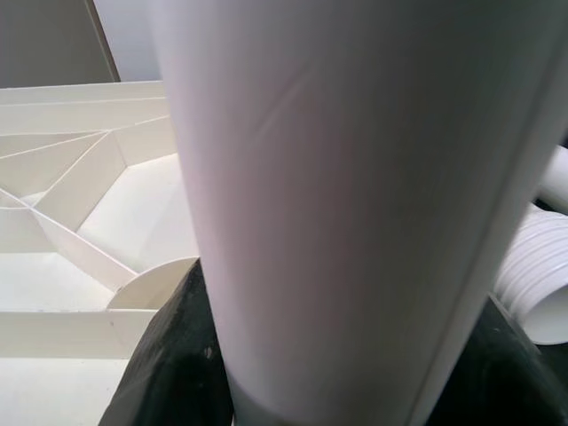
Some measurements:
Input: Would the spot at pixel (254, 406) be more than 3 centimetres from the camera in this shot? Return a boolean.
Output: True
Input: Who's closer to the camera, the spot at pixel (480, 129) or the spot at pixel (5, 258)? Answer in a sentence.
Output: The closer one is the spot at pixel (480, 129).
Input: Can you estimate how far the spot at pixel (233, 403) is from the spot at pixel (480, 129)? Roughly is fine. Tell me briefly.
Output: Roughly 6 centimetres in a straight line.
